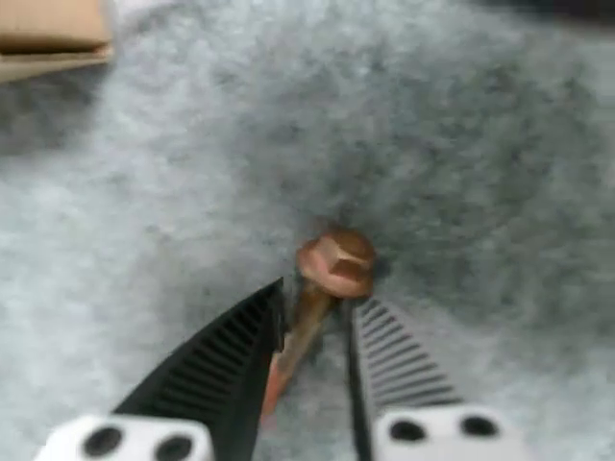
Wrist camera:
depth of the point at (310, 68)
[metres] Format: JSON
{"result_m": 0.098}
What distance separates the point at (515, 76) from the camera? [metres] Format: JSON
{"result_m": 0.094}
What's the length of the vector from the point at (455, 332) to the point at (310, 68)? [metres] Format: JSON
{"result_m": 0.079}
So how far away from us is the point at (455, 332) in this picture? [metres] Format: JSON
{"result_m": 0.119}
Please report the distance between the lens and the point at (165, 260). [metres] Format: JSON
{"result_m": 0.121}
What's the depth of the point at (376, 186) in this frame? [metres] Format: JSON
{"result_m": 0.107}
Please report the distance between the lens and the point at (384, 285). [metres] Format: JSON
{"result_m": 0.116}
